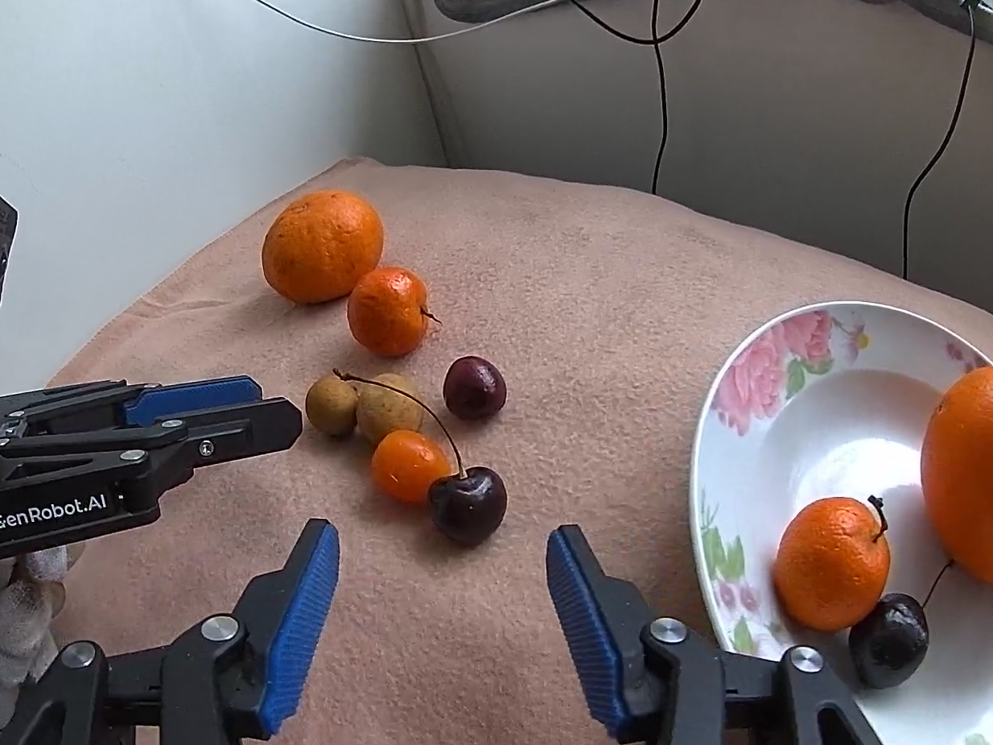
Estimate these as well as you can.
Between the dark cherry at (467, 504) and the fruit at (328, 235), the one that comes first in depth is the dark cherry.
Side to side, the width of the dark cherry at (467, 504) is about 2.5 centimeters.
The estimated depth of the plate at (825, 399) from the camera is 14.0 centimeters.
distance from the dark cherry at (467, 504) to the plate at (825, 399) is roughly 13.6 centimeters
